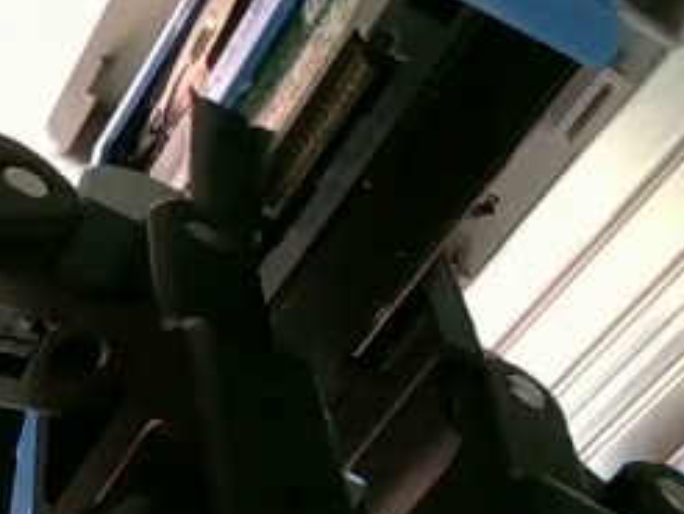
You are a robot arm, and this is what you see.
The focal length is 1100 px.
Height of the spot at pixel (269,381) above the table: 380 millimetres
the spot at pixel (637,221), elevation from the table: 0 millimetres
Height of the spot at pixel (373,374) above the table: 345 millimetres
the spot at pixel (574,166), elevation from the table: 0 millimetres
